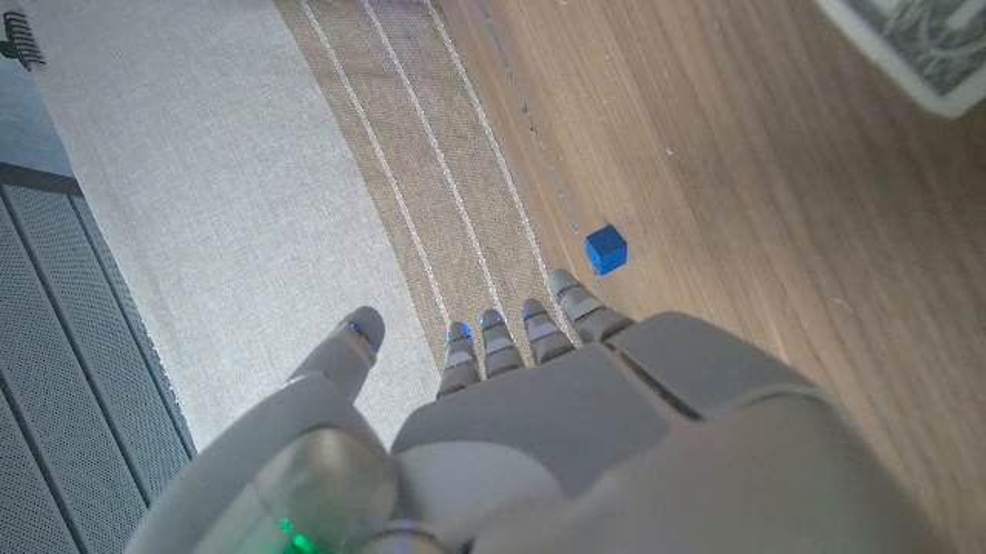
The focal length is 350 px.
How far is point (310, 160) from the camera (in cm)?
69.5
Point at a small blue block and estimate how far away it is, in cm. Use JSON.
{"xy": [604, 243], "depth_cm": 29.3}
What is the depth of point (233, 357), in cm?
70.9
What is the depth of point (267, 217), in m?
0.702
